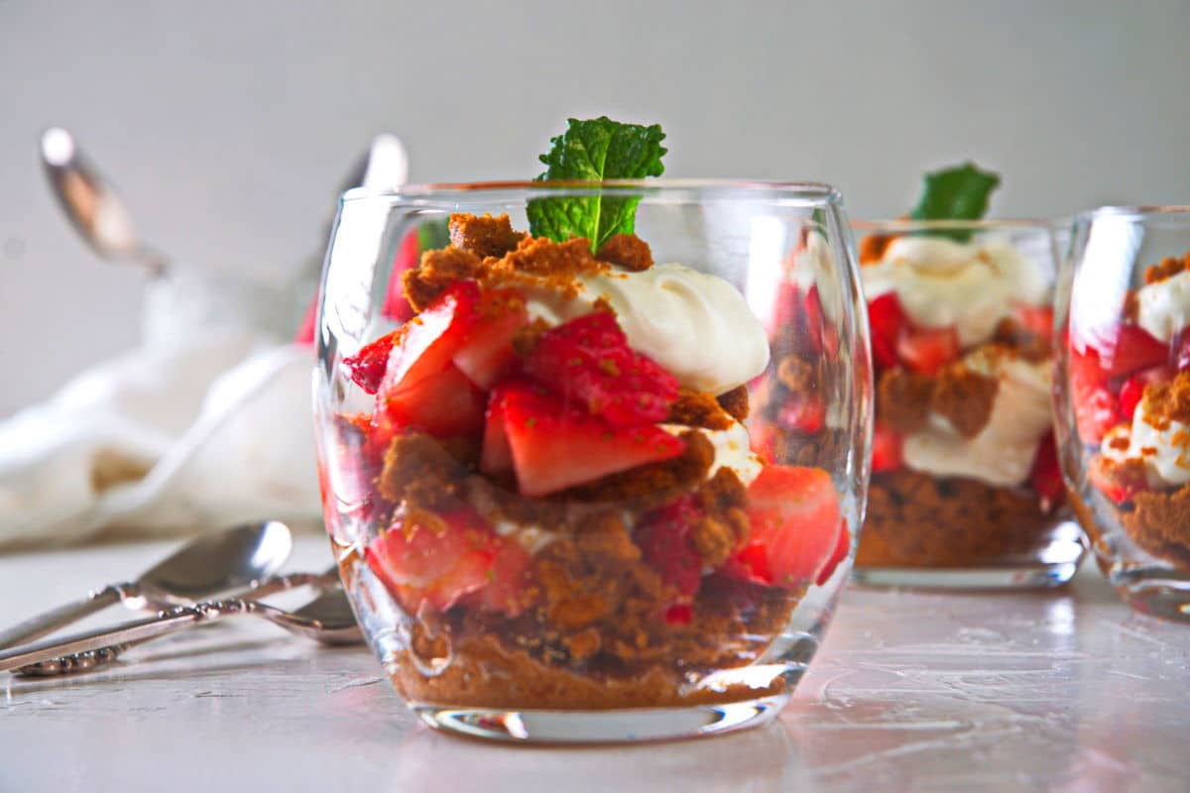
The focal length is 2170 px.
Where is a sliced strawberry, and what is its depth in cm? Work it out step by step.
Pixel: (572, 442)
Endpoints: (506, 433), (677, 454)
Span in pixels = sqrt((677 - 506)^2 + (454 - 433)^2) = 172 px
Physical span ≈ 2.6 cm
Distance = focal length * physical span / span in pixels = 2170 * 2.6 / 172 = 32.8 cm
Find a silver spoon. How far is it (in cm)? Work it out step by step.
Pixel: (115, 650)
Endpoints: (18, 674), (337, 570)
Span in pixels = sqrt((337 - 18)^2 + (674 - 570)^2) = 336 px
Physical span ≈ 6.5 cm
Distance = focal length * physical span / span in pixels = 2170 * 6.5 / 336 = 42.0 cm
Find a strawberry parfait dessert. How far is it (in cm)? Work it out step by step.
Pixel: (573, 476)
Endpoints: (454, 190), (678, 733)
Span in pixels = sqrt((678 - 454)^2 + (733 - 190)^2) = 587 px
Physical span ≈ 9.2 cm
Distance = focal length * physical span / span in pixels = 2170 * 9.2 / 587 = 34.0 cm
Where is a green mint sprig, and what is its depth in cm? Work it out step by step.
Pixel: (595, 166)
Endpoints: (548, 237), (639, 124)
Span in pixels = sqrt((639 - 548)^2 + (237 - 124)^2) = 145 px
Physical span ≈ 2.5 cm
Distance = focal length * physical span / span in pixels = 2170 * 2.5 / 145 = 37.4 cm
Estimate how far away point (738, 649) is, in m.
0.349
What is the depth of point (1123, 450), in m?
0.460
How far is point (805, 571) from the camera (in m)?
0.357
